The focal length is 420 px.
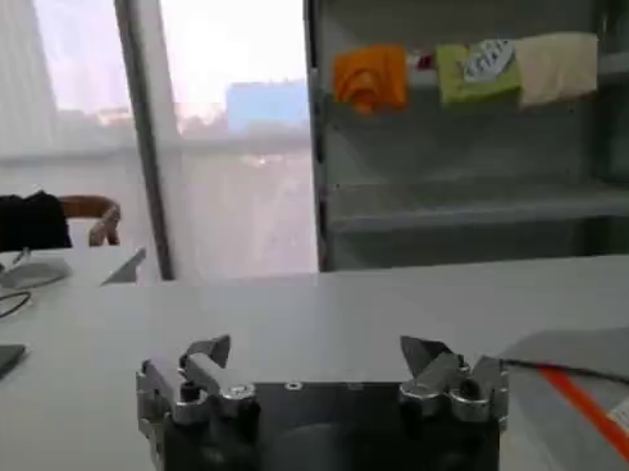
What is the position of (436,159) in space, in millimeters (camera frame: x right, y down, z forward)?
(415, -261, 1477)

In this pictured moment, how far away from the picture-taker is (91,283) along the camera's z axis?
0.64 meters

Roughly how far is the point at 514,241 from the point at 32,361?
1.50 meters

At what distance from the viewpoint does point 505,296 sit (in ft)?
1.71

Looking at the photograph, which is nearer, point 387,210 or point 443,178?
point 387,210

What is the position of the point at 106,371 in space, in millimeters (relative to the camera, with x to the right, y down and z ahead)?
(-209, 137, 410)

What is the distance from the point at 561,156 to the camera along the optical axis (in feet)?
4.87

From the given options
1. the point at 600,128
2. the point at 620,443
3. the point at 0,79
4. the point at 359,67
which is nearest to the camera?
the point at 620,443

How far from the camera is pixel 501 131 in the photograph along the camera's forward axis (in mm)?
1453

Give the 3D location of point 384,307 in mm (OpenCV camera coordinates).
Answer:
(83, 86, 508)

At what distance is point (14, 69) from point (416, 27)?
156.0 cm

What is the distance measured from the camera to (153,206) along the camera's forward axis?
174.5 centimetres

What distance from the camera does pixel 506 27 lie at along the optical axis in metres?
1.41

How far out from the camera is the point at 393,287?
55.8 centimetres

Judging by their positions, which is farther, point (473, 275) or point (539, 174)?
point (539, 174)

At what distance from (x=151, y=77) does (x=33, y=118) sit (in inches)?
21.48

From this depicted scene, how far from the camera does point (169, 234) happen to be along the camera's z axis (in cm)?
180.2

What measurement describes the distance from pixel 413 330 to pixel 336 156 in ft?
3.55

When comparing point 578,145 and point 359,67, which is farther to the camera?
point 578,145

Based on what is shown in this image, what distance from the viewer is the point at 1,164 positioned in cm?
172.5

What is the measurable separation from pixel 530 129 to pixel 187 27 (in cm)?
127.9

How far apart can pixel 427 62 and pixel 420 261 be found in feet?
2.33

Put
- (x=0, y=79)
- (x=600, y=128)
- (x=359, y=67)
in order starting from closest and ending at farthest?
(x=359, y=67), (x=600, y=128), (x=0, y=79)
